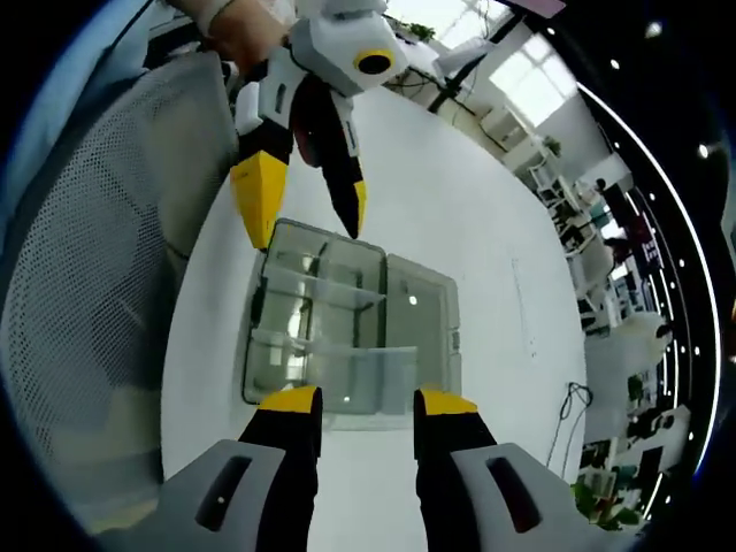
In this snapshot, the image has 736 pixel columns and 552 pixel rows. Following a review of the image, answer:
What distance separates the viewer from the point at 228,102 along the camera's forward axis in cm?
19.8

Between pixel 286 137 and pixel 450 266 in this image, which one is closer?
pixel 286 137

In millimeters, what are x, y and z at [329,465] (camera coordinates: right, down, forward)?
(-39, 179, 187)

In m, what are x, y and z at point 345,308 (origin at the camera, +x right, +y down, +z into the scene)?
(-0.025, 0.029, 0.256)

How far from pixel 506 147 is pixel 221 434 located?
4892 mm

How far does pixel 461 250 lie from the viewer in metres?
0.398

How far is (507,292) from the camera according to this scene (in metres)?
0.432

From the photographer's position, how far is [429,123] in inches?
22.31

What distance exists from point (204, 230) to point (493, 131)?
4713 mm

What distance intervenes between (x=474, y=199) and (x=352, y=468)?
0.551 metres

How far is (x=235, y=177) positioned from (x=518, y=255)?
60.4 centimetres

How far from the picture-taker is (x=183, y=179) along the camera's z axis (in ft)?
0.617

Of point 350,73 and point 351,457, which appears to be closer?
point 350,73

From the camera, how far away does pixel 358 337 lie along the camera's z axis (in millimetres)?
249

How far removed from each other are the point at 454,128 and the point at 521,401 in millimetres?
802

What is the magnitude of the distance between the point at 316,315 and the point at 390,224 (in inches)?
6.71

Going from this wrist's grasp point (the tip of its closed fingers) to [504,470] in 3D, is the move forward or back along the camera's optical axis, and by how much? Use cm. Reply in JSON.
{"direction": "back", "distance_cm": 8.2}

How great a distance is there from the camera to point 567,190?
229.5 cm

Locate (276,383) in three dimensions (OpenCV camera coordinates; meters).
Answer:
(-0.084, 0.092, 0.196)

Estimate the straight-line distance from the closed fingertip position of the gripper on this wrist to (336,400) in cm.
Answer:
11.0

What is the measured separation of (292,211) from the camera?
0.878ft

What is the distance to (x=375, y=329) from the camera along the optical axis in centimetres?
23.1

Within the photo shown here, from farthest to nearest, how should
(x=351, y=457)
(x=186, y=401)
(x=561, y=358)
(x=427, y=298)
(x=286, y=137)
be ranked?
1. (x=561, y=358)
2. (x=427, y=298)
3. (x=351, y=457)
4. (x=186, y=401)
5. (x=286, y=137)

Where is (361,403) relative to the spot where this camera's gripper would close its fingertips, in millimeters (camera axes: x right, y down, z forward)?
(-11, 51, 81)

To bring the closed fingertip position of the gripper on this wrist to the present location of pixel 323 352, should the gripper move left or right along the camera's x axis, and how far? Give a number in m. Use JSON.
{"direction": "left", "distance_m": 0.048}

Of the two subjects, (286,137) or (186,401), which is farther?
(186,401)

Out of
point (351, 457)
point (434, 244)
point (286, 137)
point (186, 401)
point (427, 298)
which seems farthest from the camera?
point (434, 244)
